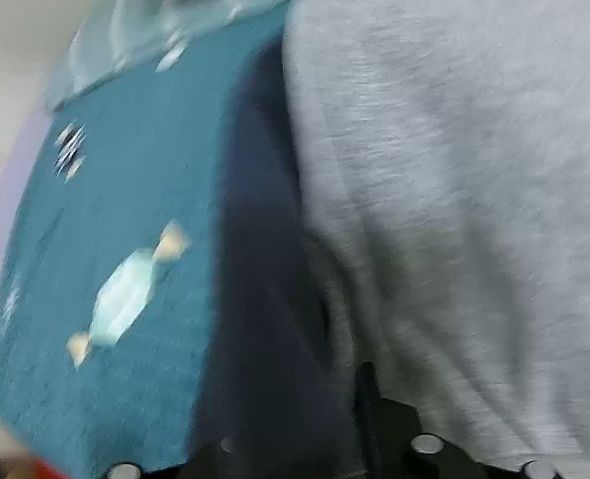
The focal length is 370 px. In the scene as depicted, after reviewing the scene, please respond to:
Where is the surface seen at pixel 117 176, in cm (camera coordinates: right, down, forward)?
(-22.6, -8.4, 43.1)

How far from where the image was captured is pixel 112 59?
510 millimetres

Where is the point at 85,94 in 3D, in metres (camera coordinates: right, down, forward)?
(-0.375, -0.267, 0.553)

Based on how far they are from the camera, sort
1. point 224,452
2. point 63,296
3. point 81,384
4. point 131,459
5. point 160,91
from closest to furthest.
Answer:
1. point 224,452
2. point 131,459
3. point 81,384
4. point 63,296
5. point 160,91

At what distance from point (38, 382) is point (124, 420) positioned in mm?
194

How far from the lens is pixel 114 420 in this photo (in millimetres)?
281

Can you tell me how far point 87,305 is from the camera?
14.16 inches

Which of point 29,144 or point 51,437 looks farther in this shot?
point 29,144

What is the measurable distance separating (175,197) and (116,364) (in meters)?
0.169

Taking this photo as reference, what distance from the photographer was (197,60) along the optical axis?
1.513 feet

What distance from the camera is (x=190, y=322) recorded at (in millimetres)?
280

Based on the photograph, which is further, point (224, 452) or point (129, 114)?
point (129, 114)

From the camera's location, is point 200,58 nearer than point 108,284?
No

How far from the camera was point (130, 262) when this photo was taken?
1.141 feet

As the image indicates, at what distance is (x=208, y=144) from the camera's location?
364mm

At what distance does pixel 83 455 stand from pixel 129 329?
0.496ft

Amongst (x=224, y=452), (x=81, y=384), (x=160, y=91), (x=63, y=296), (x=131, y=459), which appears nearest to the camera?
(x=224, y=452)

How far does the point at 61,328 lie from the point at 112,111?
0.348 meters

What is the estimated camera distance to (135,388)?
0.923ft

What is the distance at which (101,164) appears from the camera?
18.48 inches

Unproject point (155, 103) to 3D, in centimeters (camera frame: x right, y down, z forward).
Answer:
(-19.2, -19.1, 46.5)

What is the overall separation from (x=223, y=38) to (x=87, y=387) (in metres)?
0.455

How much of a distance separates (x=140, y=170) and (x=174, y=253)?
15.0 cm
